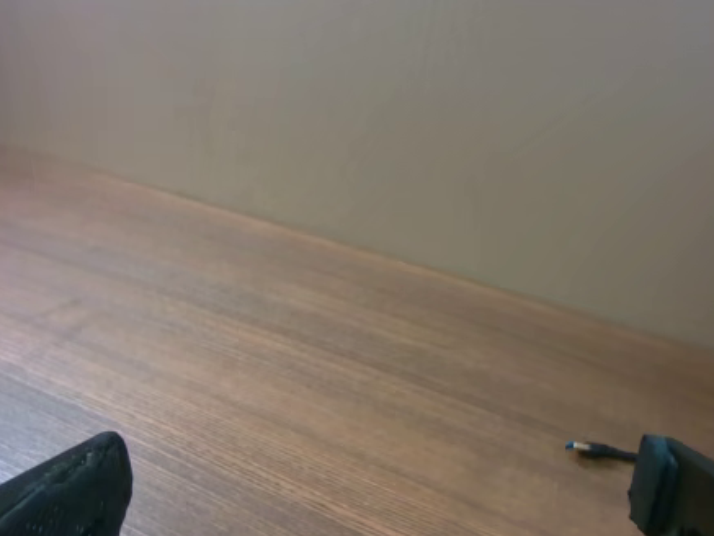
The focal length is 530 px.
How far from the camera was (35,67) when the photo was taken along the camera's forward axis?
79.4cm

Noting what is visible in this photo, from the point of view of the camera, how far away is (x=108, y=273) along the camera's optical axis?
1.766 ft

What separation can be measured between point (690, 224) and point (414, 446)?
38.1cm

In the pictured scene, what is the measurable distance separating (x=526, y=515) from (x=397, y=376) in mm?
152

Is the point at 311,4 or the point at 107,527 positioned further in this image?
the point at 311,4

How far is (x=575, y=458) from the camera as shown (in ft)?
1.248

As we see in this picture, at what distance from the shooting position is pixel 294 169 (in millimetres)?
685

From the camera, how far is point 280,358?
44.7cm

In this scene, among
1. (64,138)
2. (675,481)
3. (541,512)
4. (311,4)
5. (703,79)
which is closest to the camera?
(675,481)

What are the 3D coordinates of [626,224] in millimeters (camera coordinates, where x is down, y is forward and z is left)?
(-46, 549, -289)

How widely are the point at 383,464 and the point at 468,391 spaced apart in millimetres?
118

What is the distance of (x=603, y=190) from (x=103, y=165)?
0.692m

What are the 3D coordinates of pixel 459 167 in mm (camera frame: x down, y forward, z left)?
(-115, 600, -118)

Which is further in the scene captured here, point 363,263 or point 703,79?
point 363,263

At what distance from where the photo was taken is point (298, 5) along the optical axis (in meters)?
0.608

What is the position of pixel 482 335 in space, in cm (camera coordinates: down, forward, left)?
(6.8, 52.4, -12.6)

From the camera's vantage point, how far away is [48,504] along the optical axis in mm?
75

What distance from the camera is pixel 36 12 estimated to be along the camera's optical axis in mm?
756

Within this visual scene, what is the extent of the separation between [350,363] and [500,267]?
0.849 ft

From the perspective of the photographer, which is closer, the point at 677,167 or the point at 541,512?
the point at 541,512

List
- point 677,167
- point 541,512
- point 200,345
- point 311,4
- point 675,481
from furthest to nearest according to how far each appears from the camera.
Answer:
point 311,4, point 677,167, point 200,345, point 541,512, point 675,481

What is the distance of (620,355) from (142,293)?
18.62 inches

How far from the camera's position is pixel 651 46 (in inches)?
19.17
